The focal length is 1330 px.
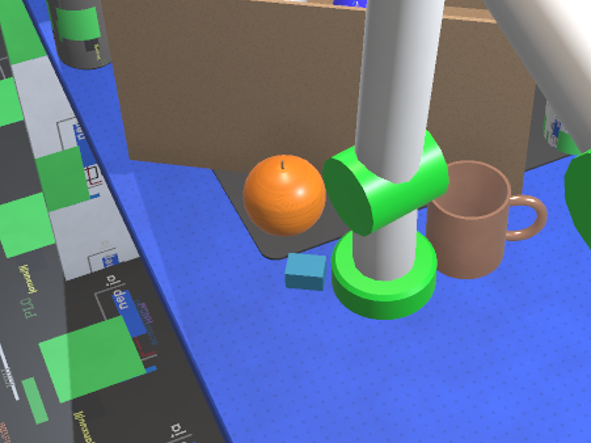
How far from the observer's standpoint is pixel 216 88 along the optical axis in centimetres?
127.0

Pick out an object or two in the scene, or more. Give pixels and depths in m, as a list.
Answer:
- block (305,271): 1.232 m
- mug (477,236): 1.201 m
- can (76,9): 1.405 m

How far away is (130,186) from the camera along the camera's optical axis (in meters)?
1.345

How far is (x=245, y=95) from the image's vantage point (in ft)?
4.164

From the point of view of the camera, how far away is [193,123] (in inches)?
51.62

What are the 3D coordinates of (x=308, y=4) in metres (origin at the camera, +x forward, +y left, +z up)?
(1.177, -0.012, 0.192)

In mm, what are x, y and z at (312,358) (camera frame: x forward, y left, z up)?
(1188, -15, -123)

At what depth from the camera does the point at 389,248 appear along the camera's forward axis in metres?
1.169

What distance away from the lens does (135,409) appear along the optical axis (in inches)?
82.57

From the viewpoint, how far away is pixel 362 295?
1194 millimetres

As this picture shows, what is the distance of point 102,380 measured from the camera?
7.015 feet

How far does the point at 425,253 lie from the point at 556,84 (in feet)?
1.584

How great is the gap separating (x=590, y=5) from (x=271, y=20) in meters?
0.480
